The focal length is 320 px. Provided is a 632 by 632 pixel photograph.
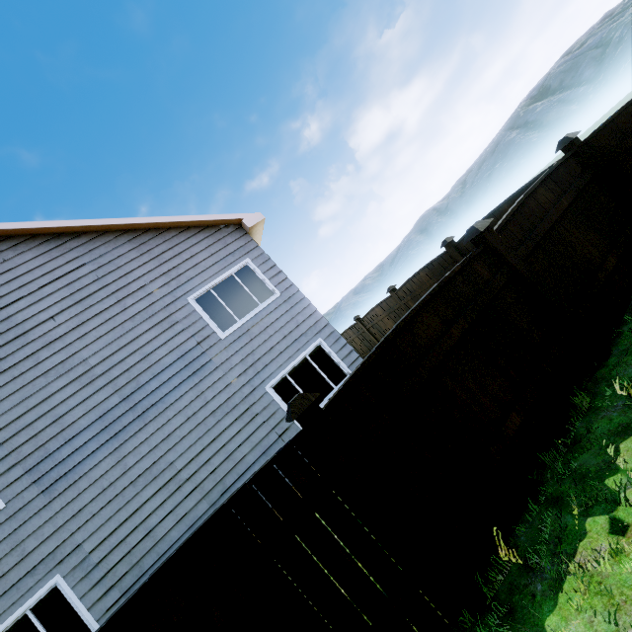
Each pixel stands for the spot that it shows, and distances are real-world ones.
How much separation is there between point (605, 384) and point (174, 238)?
9.06 meters

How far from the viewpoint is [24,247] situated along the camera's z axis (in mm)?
7457

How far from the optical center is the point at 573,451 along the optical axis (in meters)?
3.11

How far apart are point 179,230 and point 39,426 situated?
5395 millimetres

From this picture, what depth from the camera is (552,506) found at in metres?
2.82

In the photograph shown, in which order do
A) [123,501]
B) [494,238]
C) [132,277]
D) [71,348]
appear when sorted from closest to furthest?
[494,238] → [123,501] → [71,348] → [132,277]

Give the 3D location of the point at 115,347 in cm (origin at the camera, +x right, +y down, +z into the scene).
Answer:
(-463, 72, 729)

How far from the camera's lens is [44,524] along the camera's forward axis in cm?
601

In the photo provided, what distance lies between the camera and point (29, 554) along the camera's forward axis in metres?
5.83

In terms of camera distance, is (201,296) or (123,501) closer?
(123,501)

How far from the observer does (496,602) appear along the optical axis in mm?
2451

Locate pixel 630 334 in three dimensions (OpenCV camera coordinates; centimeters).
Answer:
(378, 22, 380)

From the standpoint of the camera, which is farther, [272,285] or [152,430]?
[272,285]

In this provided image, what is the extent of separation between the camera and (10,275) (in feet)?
23.6

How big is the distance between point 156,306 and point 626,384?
8494mm

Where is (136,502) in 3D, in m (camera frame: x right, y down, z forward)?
(-3.67, 3.82, 6.48)

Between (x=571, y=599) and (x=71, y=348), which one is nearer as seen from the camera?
(x=571, y=599)

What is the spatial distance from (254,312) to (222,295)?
0.95 metres

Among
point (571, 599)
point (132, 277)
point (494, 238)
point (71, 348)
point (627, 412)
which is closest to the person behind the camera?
point (571, 599)

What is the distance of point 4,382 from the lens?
6539mm

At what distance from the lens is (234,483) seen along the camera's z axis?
23.1 feet

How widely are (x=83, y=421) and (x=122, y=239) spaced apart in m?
4.42

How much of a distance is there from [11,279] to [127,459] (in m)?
4.88
